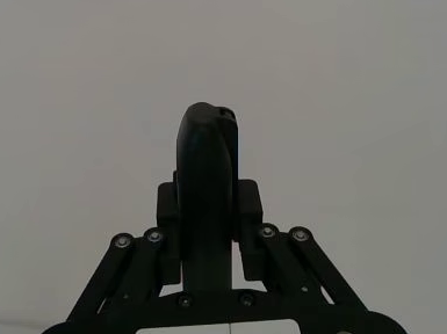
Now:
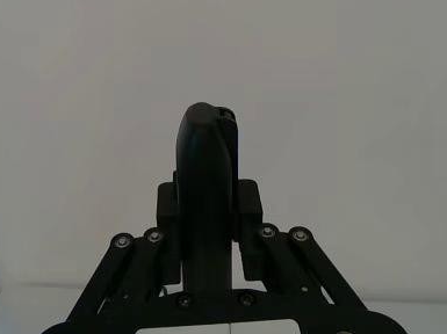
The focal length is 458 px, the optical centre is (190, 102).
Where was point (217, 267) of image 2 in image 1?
on the gripper
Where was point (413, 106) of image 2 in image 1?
[354, 174]
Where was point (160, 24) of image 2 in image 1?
[126, 70]
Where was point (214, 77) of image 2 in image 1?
[173, 126]
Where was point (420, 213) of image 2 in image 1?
[353, 275]
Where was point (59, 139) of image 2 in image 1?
[11, 169]
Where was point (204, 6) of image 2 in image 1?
[171, 58]
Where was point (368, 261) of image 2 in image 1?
hidden
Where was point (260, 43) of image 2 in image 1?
[220, 100]
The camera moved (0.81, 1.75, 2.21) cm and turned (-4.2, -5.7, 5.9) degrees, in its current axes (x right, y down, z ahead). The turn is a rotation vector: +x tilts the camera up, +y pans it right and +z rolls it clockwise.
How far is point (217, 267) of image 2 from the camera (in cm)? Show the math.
In image 1: it moves with the camera, so can't triangulate
Estimated depth ≈ 15.8 cm
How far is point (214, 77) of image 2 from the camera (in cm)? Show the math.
In image 1: (173, 126)
Lens distortion: small
Without the rotation = (173, 126) rotated by (4.2, 5.7, -5.9) degrees = (219, 92)
Shift in y = 92 - 77 = 15 px
Pixels from centre = 92 - 102 = -10 px
Depth = (focal length * move down - pixels from centre * move ahead) / shift = (458 * 1.75 - (-10) * 2.21) / 15 = (801.5 - (-22.1)) / 15 = 823.6 / 15 = 54.9 cm
